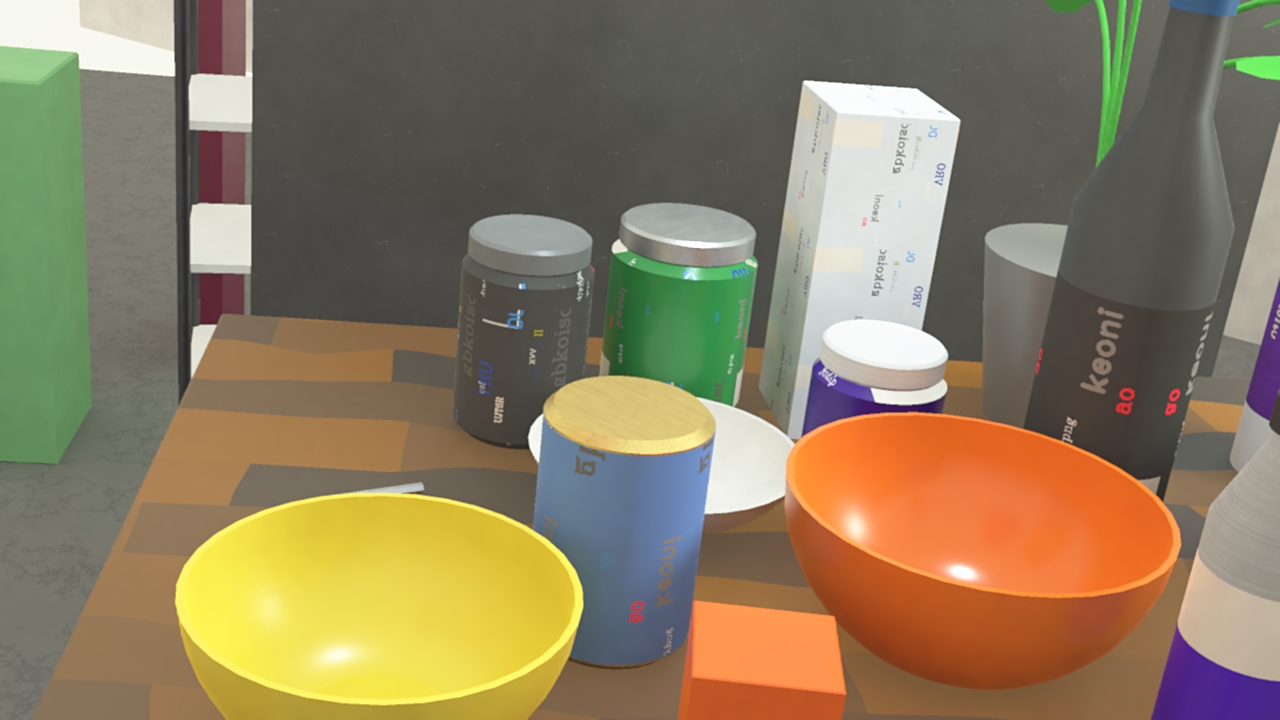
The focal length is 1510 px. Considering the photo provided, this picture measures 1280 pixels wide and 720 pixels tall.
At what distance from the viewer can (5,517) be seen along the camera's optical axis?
2.299 meters

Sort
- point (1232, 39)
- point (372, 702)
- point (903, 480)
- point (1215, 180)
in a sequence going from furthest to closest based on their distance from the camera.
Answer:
point (1232, 39) > point (903, 480) > point (1215, 180) > point (372, 702)

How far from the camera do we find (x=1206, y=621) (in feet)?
1.892

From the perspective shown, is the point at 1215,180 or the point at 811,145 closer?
the point at 1215,180

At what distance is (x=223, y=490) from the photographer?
768 mm

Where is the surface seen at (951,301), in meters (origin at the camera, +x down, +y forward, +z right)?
(-0.048, 1.247, 0.257)

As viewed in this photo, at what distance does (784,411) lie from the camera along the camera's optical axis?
90.2 cm

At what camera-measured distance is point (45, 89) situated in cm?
226.3

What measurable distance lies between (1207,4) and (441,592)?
1.411 feet

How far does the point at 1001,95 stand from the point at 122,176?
322.9 centimetres

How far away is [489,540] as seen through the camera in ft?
2.102

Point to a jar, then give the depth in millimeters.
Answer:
[680,299], 846 millimeters

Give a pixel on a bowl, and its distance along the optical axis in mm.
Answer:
(975, 534), 756 mm

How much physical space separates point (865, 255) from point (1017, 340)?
0.123 metres

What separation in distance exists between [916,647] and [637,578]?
0.119 meters

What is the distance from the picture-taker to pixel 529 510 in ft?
2.564

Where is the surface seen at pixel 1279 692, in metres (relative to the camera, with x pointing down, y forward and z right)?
(0.125, 0.570, 0.241)

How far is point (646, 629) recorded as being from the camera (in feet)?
2.124
